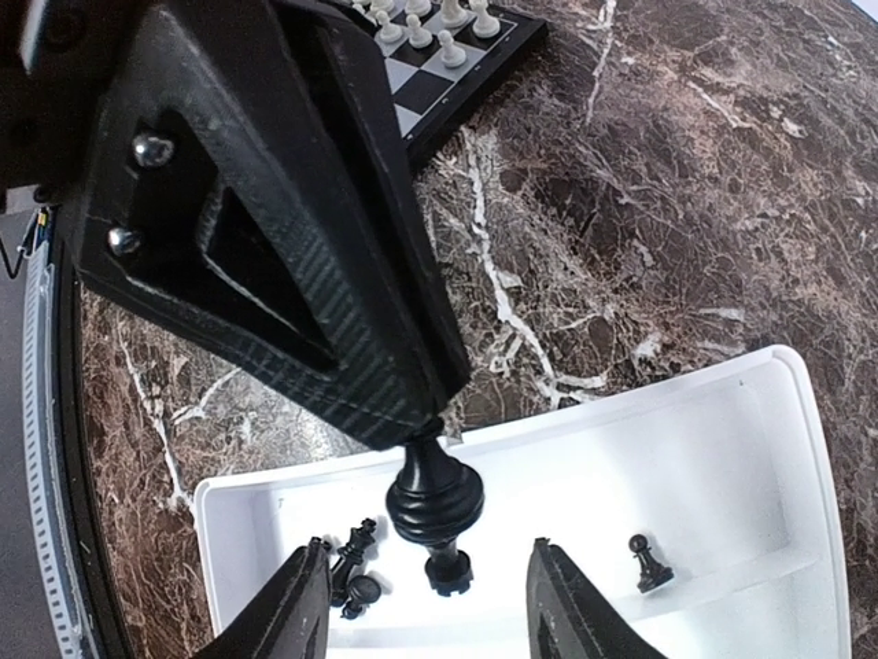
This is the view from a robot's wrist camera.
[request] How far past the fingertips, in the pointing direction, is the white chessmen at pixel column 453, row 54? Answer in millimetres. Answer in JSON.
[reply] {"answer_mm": 245}
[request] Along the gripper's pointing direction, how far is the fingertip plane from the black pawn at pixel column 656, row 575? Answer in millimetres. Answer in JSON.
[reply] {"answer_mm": 36}
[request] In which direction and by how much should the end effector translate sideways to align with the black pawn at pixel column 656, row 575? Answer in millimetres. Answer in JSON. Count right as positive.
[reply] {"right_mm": 91}
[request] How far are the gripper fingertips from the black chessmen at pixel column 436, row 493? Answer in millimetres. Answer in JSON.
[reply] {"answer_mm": 23}
